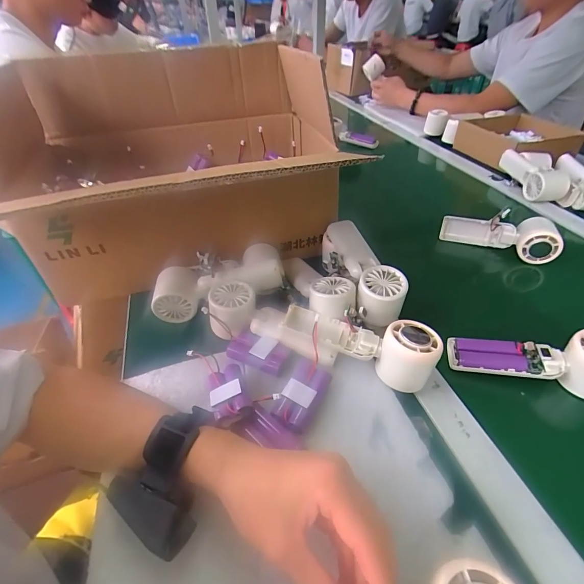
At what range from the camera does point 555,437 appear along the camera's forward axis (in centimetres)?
48.6

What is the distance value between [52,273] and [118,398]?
0.237m

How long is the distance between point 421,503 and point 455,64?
1631 millimetres

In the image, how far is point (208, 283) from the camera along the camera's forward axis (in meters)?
0.423

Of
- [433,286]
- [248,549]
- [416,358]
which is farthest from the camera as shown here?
[433,286]

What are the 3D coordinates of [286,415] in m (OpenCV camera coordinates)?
(-0.005, 0.115, 0.312)

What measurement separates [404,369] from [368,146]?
78.0 cm

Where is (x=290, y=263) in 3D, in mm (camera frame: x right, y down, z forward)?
(-3, -42, 491)

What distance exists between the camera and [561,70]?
926mm

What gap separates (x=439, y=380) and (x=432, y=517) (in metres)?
0.139

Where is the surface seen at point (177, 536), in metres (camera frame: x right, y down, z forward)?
(-0.079, 0.168, 0.230)

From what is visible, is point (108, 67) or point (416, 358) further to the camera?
point (108, 67)

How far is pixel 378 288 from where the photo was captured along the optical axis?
1.242ft

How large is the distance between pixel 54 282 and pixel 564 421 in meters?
0.637

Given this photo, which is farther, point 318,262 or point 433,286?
point 433,286

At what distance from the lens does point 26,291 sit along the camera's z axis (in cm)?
203.4

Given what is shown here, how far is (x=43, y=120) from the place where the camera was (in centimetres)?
50.0

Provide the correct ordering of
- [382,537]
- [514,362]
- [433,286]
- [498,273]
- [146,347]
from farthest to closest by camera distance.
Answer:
[433,286] > [498,273] > [146,347] > [514,362] > [382,537]

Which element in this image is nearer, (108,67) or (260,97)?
(108,67)

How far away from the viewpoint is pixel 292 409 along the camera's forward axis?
12.44 inches

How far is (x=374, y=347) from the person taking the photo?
34.6 centimetres

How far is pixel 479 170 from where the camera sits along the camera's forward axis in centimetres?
79.3

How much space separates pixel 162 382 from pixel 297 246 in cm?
26.5
